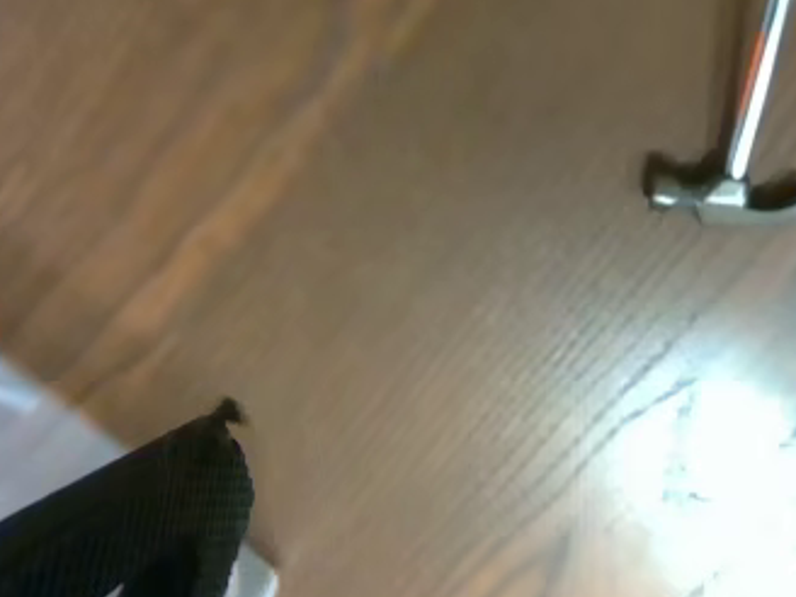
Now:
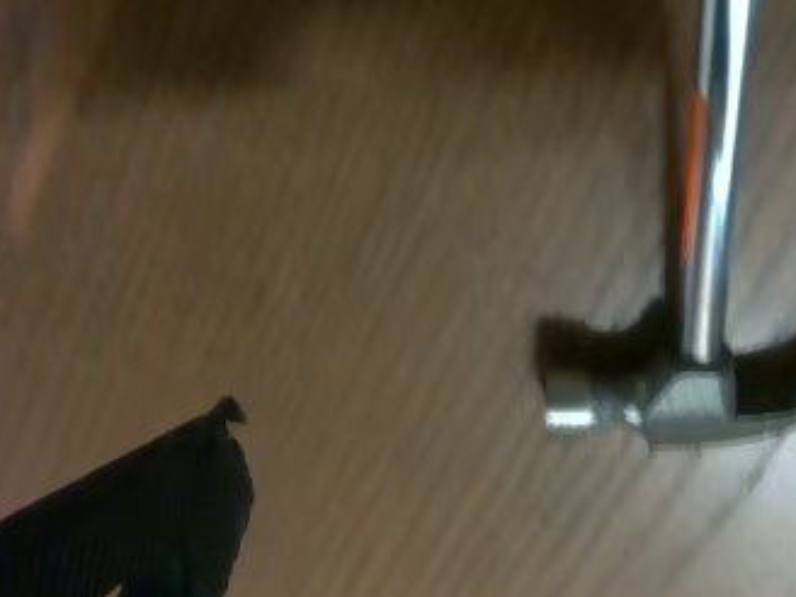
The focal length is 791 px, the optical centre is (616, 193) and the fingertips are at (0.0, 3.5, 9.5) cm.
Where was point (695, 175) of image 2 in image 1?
[749, 77]
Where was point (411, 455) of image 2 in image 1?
[564, 221]
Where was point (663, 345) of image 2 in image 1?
[715, 171]
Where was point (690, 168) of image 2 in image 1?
[747, 74]
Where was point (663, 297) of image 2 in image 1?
[716, 148]
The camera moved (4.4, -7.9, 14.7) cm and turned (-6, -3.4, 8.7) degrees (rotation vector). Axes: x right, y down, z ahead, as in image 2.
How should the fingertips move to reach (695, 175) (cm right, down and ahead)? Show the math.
Match in image 1: (749, 77)
Lens distortion: small
Without the rotation = (749, 77) rotated by (6, 3.4, -8.7) degrees = (775, -34)
Disparity in y = -34 − 175 = -209 px
Pixels from centre = -34 − 193 = -227 px
Depth = (focal length × move down − pixels from centre × move ahead) ÷ disparity = (791 × (-7.9) − (-227) × 14.7) ÷ (-209) = (-6248.9 − (-3336.9)) ÷ (-209) = -2912 ÷ (-209) = 13.9 cm
Right of the camera = (x − centre x) × depth ÷ focal length = (695 − 616) × 13.9 ÷ 791 = 1.4 cm
Down from the camera = (y − centre y) × depth ÷ focal length = (175 − 193) × 13.9 ÷ 791 = -0.3 cm
Offset = (right, down, depth) − fingertips = (1.4, -0.3, 13.9) − (0.0, 3.5, 9.5) = (1.4, -3.8, 4.4) cm
Between the fingers? no
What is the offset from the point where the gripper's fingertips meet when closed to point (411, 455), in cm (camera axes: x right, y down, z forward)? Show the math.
Match in image 1: (564, 221)
Lens distortion: small
Without the rotation = (564, 221) rotated by (6, 3.4, -8.7) degrees = (609, 142)
Disparity in y = 142 − 455 = -313 px
Pixels from centre = 142 − 193 = -51 px
Depth = (focal length × move down − pixels from centre × move ahead) ÷ disparity = (791 × (-7.9) − (-51) × 14.7) ÷ (-313) = (-6248.9 − (-749.7)) ÷ (-313) = -5499.2 ÷ (-313) = 17.6 cm
Right of the camera = (x − centre x) × depth ÷ focal length = (411 − 616) × 17.6 ÷ 791 = -4.6 cm
Down from the camera = (y − centre y) × depth ÷ focal length = (455 − 193) × 17.6 ÷ 791 = 5.8 cm
Offset = (right, down, depth) − fingertips = (-4.6, 5.8, 17.6) − (0.0, 3.5, 9.5) = (-4.6, 2.3, 8.1) cm
Between the fingers? no
